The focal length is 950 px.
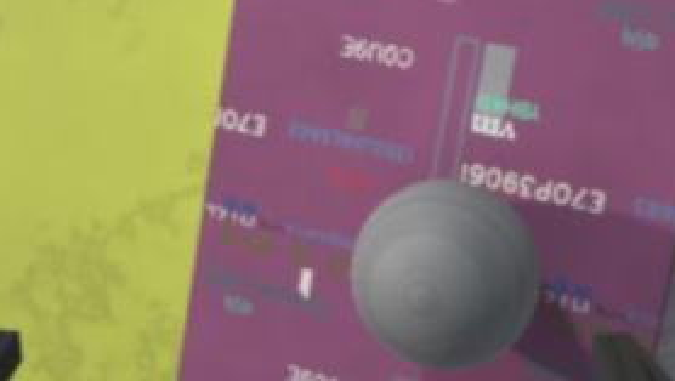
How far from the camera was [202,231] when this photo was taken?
263mm

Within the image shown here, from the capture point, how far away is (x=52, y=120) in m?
0.293

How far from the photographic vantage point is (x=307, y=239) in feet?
0.830

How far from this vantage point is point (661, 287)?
22.5cm

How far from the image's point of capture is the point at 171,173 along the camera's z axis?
0.927 ft
